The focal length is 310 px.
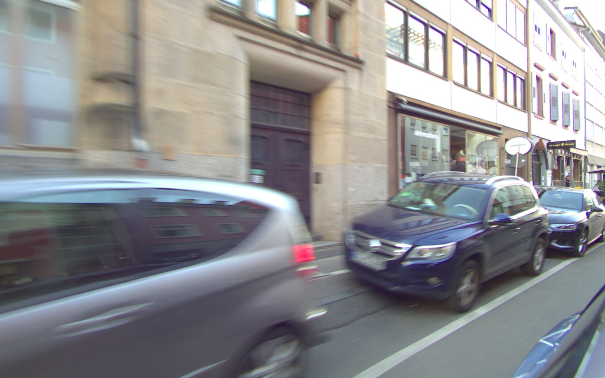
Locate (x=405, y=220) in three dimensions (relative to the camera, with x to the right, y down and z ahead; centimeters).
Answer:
(142, 45, 415)

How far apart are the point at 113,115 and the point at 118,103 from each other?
20 cm

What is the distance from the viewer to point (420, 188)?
5.12 meters

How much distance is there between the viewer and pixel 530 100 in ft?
51.7

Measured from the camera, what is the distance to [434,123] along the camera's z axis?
1087 cm

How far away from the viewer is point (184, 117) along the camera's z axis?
498 centimetres

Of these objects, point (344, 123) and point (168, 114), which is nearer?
point (168, 114)

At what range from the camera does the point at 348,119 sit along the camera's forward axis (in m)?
7.22

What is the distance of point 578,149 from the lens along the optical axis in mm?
20420

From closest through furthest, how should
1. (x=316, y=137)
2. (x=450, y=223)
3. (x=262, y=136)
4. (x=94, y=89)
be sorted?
(x=450, y=223)
(x=94, y=89)
(x=262, y=136)
(x=316, y=137)

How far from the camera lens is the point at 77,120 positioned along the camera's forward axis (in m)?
4.78

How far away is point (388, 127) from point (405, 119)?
273cm

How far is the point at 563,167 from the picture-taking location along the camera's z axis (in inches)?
770

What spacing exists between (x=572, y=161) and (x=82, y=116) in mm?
27066

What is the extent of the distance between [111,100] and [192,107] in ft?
3.70

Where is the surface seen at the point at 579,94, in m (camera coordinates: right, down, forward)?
(19.61, -6.08, 21.82)

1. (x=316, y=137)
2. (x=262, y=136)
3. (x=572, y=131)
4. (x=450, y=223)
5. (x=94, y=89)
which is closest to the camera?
(x=450, y=223)

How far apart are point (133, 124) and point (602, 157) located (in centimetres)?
3507

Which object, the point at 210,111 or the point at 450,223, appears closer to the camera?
the point at 450,223

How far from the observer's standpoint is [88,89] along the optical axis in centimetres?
475

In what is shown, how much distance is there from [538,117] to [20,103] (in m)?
20.7

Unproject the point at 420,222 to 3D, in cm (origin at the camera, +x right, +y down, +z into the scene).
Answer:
(159, 47, 408)

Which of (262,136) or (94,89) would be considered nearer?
(94,89)
